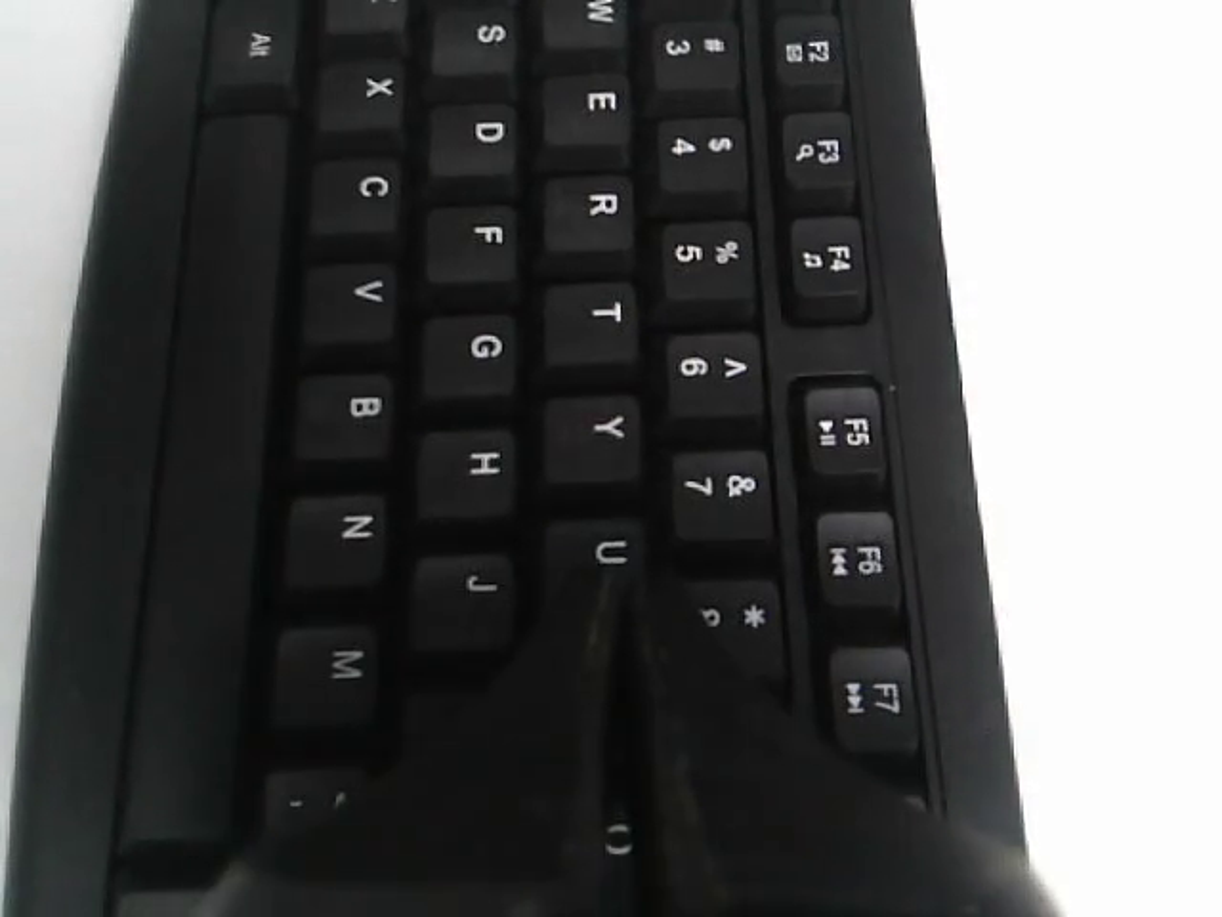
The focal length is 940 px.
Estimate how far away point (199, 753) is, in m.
0.132
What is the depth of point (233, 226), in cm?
15.5
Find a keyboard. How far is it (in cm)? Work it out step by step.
Pixel: (482, 300)
Edge pixels: (56, 458), (969, 458)
Apparent span = 969 - 56 = 913 px
Real span ≈ 14.2 cm
Depth = focal length · real span / apparent span = 940 · 14.2 / 913 = 14.6 cm
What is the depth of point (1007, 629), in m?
0.156
